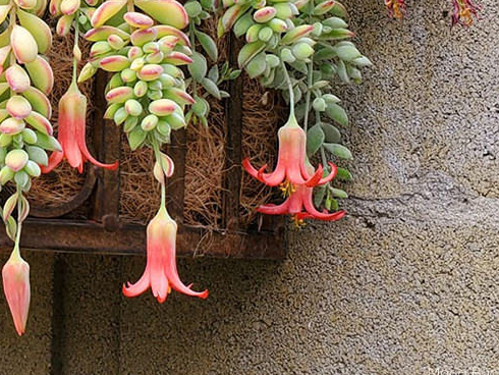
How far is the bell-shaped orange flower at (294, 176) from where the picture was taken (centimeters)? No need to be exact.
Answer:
Roughly 70 centimeters from the viewpoint.
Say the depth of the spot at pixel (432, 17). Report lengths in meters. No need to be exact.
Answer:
Depth: 0.77 meters.
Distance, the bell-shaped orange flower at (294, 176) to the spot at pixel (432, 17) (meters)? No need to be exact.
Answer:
Best guess: 0.12 meters.
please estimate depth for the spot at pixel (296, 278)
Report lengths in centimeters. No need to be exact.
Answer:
Depth: 79 centimeters.
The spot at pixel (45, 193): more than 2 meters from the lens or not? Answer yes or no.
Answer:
no
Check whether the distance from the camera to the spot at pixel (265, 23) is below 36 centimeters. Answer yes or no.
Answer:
no
